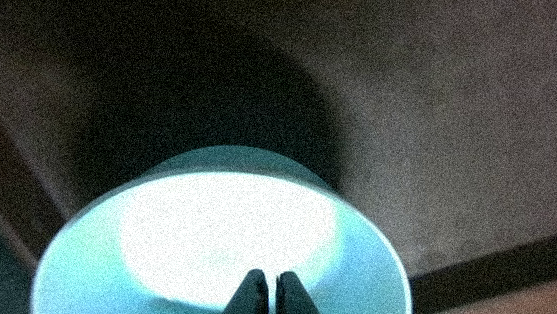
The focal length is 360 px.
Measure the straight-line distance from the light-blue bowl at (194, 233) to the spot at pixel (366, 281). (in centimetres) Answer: 6.8cm.
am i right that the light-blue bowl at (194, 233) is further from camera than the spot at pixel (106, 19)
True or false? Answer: True.
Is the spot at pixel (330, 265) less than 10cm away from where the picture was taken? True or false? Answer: False.
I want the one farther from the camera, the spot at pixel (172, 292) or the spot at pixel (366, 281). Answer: The spot at pixel (172, 292).
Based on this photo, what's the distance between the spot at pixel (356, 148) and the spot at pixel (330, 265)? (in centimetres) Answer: 5.0cm.
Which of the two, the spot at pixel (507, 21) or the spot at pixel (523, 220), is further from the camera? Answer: The spot at pixel (523, 220).
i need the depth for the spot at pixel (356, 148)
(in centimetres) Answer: 14.2cm.
